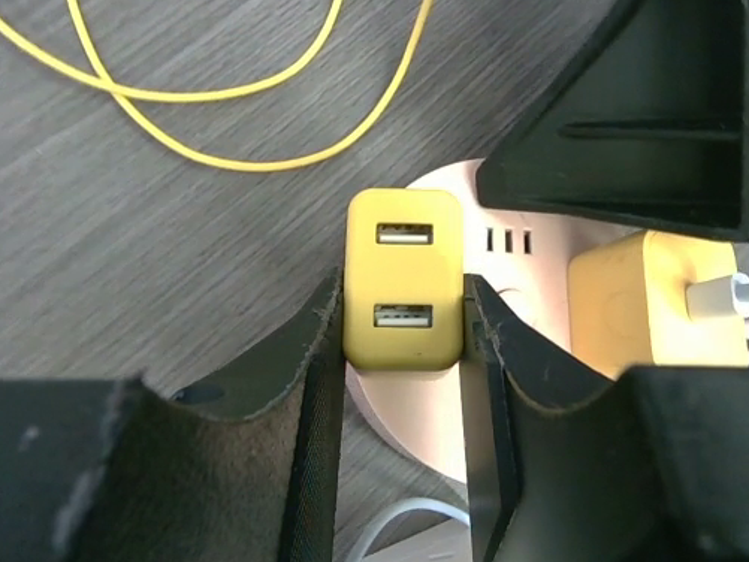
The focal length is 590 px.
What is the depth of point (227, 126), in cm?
20.3
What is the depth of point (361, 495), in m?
0.191
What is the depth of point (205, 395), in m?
0.073
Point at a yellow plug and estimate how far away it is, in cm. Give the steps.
Position in the image: (402, 241)
Edge pixels: (402, 189), (402, 369)
Size in pixels = 369 - 189 = 180 px
True size ≈ 3.9 cm
Distance = focal length · true size / size in pixels = 590 · 3.9 / 180 = 12.8 cm
